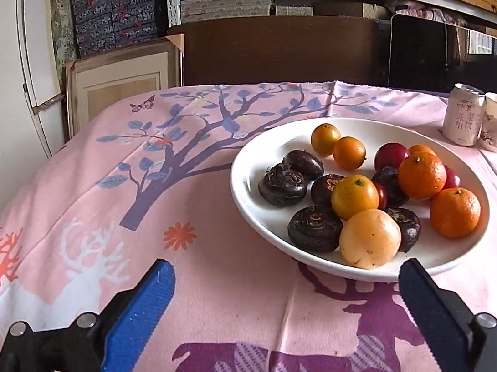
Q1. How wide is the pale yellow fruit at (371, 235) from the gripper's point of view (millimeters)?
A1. approx. 42 millimeters

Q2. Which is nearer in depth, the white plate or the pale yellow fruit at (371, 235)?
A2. the pale yellow fruit

